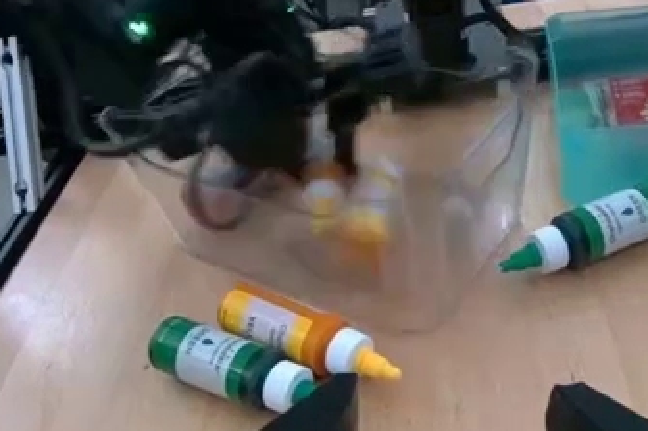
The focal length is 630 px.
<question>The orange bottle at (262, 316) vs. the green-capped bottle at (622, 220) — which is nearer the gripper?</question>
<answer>orange bottle</answer>
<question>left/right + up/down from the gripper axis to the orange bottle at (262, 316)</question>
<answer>left by 9.0 cm, down by 8.2 cm</answer>
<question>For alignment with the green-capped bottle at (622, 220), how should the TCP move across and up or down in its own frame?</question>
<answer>right by 12.4 cm, down by 3.5 cm</answer>
